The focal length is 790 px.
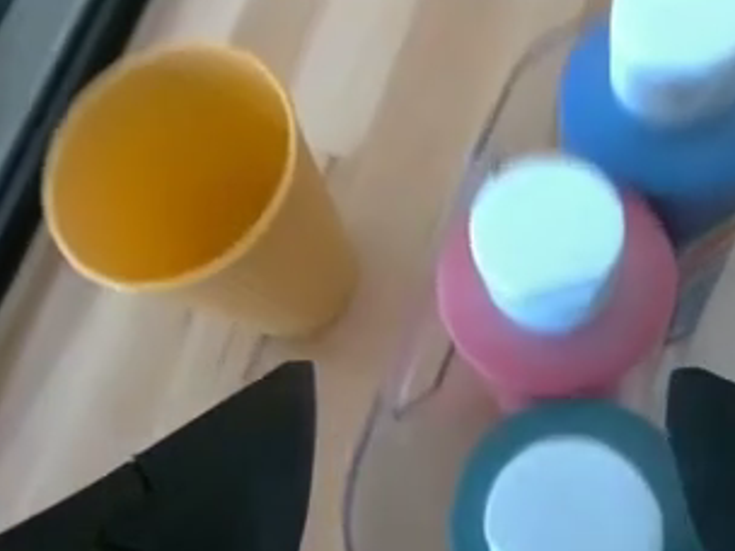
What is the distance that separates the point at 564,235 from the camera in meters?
0.13

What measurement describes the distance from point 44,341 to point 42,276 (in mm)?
31

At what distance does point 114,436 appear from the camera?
33.1cm

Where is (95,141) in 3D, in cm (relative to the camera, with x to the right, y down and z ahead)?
(-8.7, -4.3, 25.6)

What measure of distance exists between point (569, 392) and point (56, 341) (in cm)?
26.7

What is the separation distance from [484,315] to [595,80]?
0.06m

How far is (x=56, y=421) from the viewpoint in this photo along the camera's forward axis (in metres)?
0.34

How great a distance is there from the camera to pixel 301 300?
0.28 meters

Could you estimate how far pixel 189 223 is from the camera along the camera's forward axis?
0.29 metres

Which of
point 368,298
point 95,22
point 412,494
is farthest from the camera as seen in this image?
point 95,22

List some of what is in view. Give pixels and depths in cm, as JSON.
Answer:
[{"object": "blue bottle", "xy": [683, 95], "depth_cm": 14.2}, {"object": "pink bottle", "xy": [554, 291], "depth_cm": 13.2}, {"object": "teal bottle", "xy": [574, 530], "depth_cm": 11.8}]

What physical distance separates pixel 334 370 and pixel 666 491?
20.1cm

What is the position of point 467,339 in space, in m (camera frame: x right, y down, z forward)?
(0.021, 0.013, 0.160)

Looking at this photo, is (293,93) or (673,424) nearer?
(673,424)

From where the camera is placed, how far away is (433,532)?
0.28 meters

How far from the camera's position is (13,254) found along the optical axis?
1.208 feet

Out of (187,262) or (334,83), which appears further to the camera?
(334,83)

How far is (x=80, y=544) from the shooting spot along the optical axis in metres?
0.06
